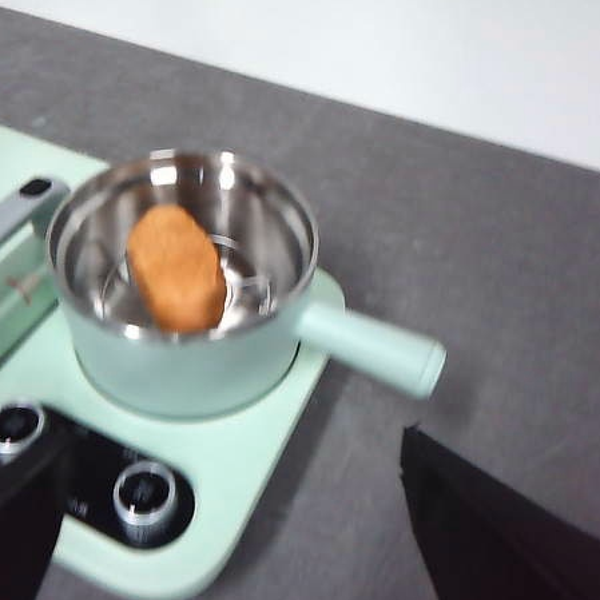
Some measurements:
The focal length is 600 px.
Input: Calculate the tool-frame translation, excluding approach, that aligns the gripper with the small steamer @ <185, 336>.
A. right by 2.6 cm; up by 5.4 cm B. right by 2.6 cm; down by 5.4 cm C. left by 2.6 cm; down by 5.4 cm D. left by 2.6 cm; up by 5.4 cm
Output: C
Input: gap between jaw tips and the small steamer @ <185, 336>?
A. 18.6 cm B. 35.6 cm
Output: A
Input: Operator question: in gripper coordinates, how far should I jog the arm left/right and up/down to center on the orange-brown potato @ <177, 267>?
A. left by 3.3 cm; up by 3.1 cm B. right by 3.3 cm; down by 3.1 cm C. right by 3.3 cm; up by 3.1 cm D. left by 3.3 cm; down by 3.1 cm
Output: D
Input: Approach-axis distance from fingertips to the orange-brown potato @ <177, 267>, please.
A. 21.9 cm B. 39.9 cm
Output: A
